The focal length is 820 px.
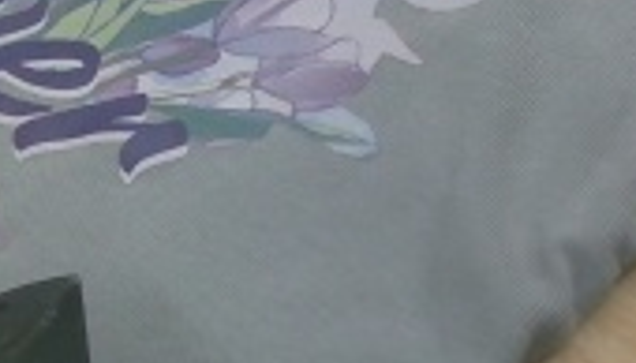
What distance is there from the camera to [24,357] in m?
0.075

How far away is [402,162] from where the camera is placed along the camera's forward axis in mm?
120

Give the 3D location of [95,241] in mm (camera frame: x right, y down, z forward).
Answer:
(-31, 9, 116)

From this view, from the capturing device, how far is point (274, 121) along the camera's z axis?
126 millimetres

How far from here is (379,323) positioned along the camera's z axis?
106 mm

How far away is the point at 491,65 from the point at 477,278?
0.125 ft

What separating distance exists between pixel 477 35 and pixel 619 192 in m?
0.037

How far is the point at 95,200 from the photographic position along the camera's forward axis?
12.0 cm

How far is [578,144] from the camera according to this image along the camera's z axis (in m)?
0.120

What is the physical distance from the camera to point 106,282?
0.367 ft

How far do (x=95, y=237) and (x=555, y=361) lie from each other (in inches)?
2.58

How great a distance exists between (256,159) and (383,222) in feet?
0.071

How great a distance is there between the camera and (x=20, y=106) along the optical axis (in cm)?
13.0

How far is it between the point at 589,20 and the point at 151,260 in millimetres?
79

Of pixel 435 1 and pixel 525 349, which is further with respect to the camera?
pixel 435 1

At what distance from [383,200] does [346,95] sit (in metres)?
0.020

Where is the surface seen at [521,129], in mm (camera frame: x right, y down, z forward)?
(31, -8, 122)

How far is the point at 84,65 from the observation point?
0.134 metres

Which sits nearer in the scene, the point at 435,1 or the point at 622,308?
the point at 622,308

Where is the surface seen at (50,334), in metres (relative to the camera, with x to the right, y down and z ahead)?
(-0.026, 0.015, 0.080)
